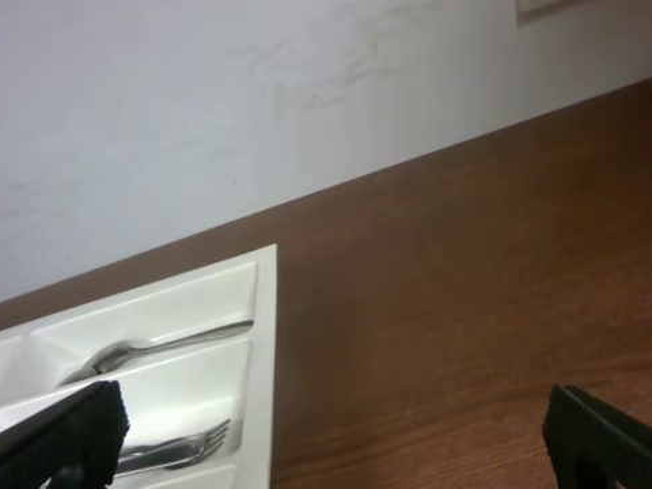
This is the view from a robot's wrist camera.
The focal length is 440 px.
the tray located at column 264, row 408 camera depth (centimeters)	26.3
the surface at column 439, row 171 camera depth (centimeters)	56.0
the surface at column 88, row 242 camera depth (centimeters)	62.3
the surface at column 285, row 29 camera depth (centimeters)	52.6
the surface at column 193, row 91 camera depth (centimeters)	54.8
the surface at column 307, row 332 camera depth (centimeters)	38.3
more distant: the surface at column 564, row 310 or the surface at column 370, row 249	surface at column 370, row 249
